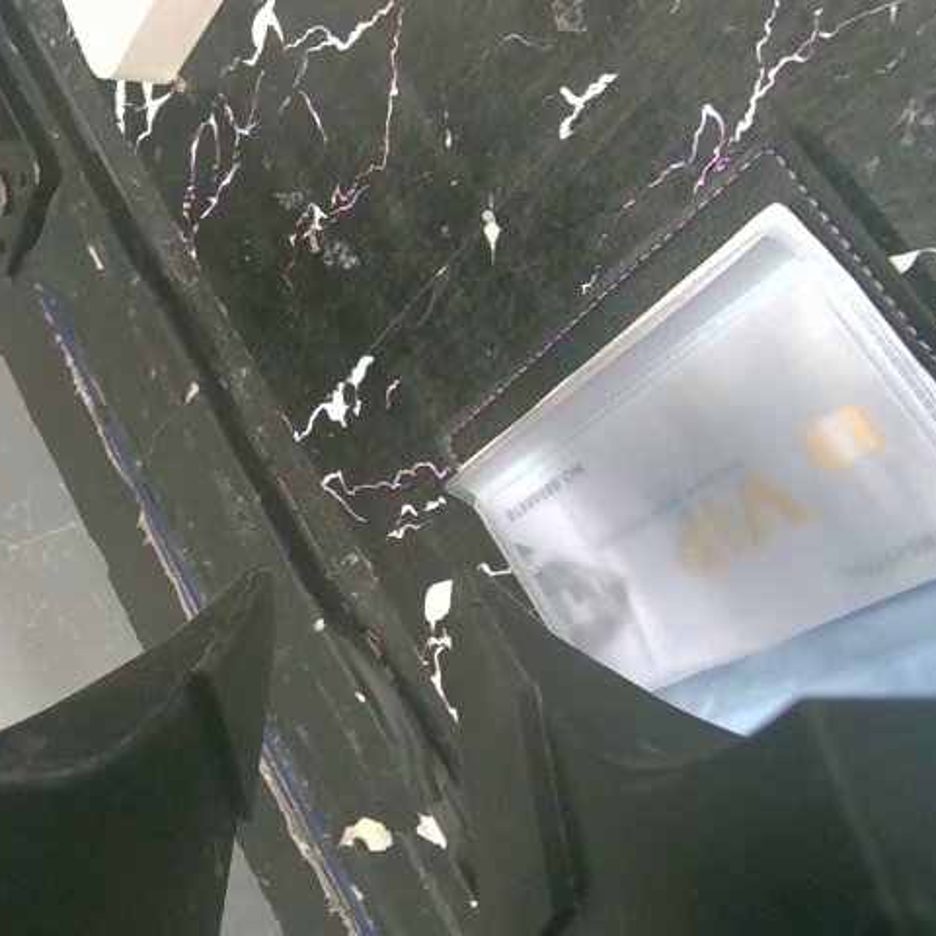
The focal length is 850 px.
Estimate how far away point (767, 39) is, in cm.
14.8
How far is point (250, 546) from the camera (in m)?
0.30
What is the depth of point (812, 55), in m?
0.14
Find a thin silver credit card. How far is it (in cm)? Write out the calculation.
Location: (730, 492)
Endpoints: (622, 336), (820, 624)
Span in pixels = sqrt((820 - 622)**2 + (624 - 336)**2) = 349 px
Real span ~ 6.4 cm
Distance from the camera = focal length * real span / span in pixels = 850 * 6.4 / 349 = 15.6 cm
